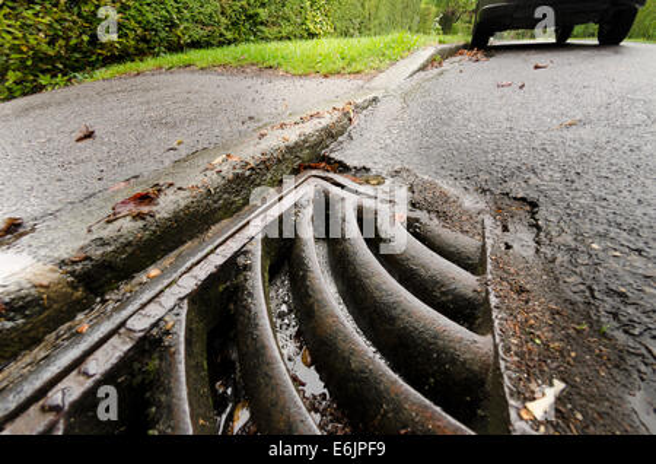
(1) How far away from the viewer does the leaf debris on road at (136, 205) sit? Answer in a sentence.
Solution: Measured from the camera, the leaf debris on road at (136, 205) is 39 cm away.
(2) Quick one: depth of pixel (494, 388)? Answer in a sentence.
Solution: The range from the camera to pixel (494, 388) is 29 cm.
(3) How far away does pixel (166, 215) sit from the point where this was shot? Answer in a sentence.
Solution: Pixel (166, 215) lies at roughly 38 cm from the camera.
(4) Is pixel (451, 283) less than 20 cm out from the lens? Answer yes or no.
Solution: no
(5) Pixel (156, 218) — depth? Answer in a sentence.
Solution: Pixel (156, 218) lies at roughly 37 cm from the camera.
